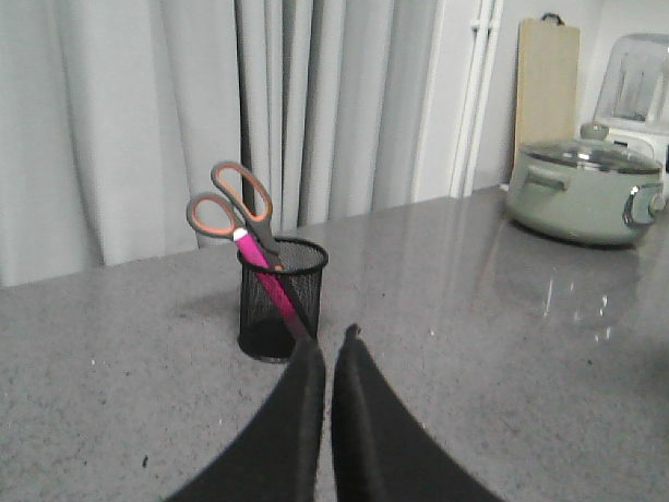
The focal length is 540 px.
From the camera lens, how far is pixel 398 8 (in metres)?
0.903

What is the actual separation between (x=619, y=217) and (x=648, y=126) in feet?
1.517

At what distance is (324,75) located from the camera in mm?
844

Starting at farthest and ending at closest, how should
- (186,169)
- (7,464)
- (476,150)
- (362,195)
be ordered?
(476,150), (362,195), (186,169), (7,464)

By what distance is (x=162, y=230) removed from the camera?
27.94 inches

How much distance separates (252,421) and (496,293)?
678 millimetres

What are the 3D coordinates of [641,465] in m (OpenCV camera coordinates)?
(0.243, 0.169, 0.440)

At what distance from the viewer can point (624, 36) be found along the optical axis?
1.265 metres

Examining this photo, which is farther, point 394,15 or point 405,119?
point 405,119

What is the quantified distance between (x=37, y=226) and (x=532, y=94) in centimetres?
102.9

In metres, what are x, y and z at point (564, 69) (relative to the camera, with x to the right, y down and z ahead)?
(0.547, -0.432, 1.272)

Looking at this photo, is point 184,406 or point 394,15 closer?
point 184,406

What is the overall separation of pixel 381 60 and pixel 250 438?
898mm

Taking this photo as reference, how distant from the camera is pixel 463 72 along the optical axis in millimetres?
1058

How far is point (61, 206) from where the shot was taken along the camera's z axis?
62.0 cm

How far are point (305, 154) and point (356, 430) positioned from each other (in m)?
0.839

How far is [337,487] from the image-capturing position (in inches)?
4.15

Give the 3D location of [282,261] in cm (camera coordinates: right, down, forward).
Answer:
(-5.4, 1.1, 55.0)

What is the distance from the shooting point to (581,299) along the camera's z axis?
2.362 feet

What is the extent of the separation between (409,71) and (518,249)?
371 millimetres

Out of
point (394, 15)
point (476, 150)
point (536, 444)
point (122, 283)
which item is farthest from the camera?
point (476, 150)

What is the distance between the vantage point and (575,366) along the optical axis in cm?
56.7

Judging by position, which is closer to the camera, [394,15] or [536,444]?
[536,444]
